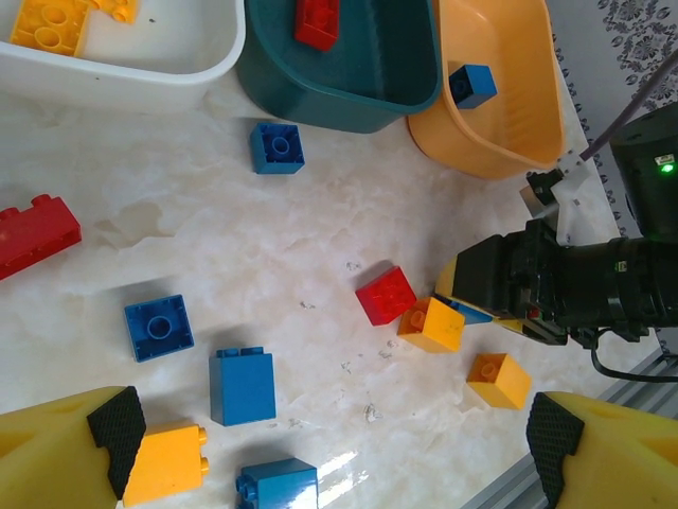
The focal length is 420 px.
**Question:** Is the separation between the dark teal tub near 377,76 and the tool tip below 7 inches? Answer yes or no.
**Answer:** No

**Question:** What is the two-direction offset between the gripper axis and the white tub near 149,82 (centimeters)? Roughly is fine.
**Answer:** Left 10 centimeters; up 6 centimeters

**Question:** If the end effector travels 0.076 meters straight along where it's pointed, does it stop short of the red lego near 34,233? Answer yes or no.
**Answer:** Yes

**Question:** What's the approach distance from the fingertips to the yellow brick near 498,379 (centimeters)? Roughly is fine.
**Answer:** ~20 centimeters

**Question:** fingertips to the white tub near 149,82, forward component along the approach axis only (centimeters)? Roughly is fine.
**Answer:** ~17 centimeters

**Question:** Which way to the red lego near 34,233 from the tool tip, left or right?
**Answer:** Left

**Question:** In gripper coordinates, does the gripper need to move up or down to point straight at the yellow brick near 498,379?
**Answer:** Down

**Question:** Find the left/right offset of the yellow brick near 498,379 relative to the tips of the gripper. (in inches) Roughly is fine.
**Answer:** Right 5 inches

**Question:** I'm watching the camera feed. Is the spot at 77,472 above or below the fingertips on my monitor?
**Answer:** Below

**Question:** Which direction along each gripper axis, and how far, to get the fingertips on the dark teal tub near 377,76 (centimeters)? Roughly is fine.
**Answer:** Right 4 centimeters; up 5 centimeters; forward 36 centimeters

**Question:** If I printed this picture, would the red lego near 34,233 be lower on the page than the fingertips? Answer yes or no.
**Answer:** No

